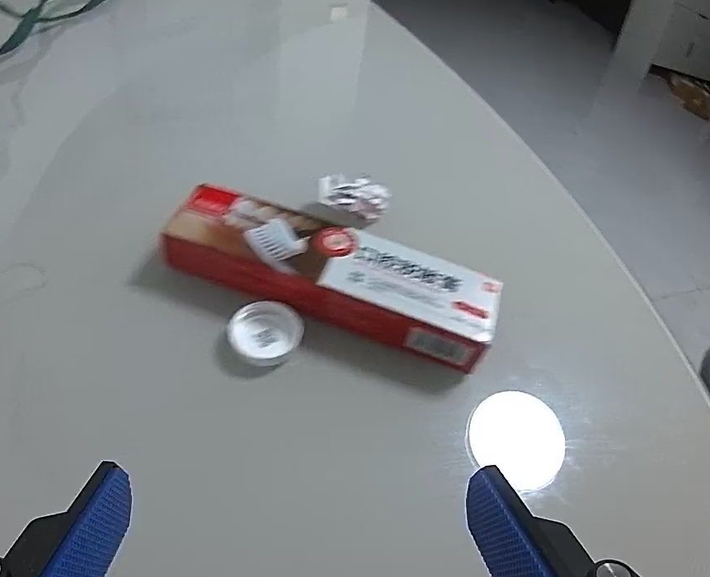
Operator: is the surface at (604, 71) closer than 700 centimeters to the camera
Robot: Yes
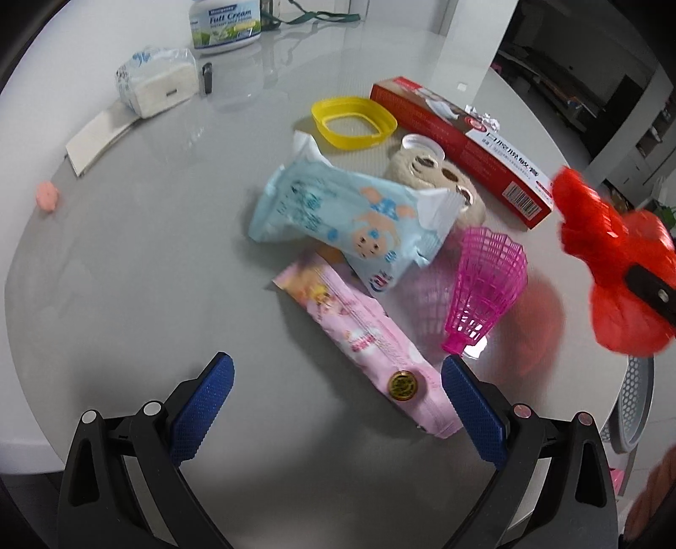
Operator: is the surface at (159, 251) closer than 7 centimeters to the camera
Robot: No
